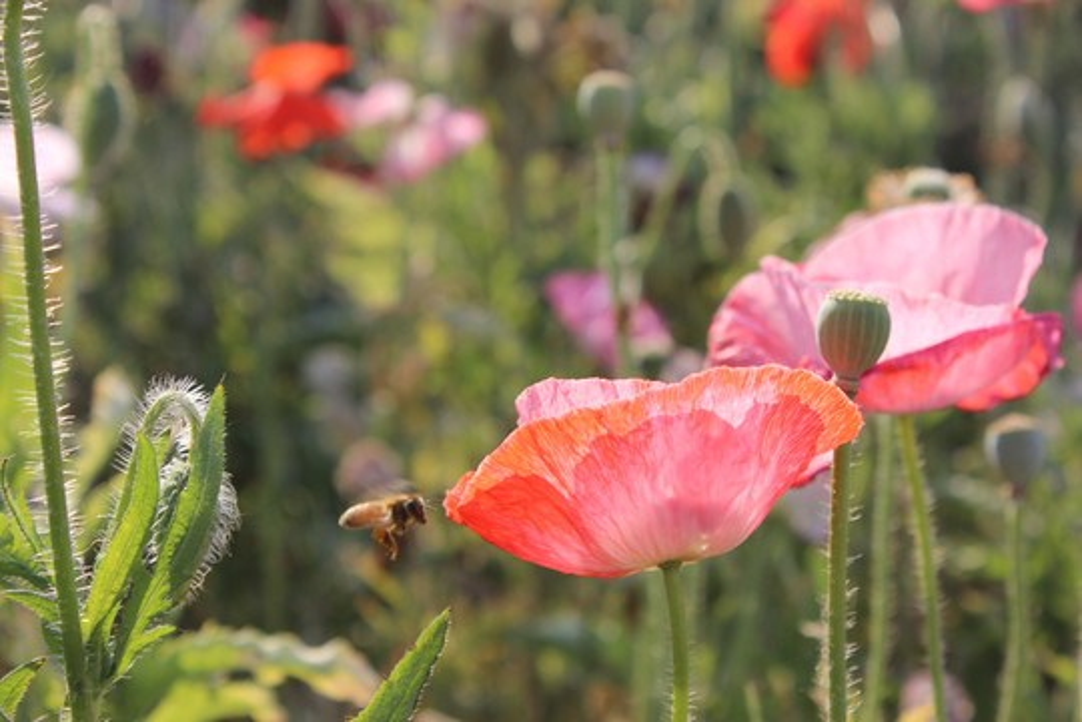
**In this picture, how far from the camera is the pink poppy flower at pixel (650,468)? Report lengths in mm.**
340

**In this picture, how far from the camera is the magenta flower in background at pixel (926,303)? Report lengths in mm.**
392

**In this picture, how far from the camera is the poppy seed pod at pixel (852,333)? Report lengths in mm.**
350

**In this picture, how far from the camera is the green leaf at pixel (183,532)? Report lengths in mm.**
350

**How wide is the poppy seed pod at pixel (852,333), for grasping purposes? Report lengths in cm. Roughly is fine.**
1

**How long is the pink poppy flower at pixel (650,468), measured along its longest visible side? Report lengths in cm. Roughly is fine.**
6

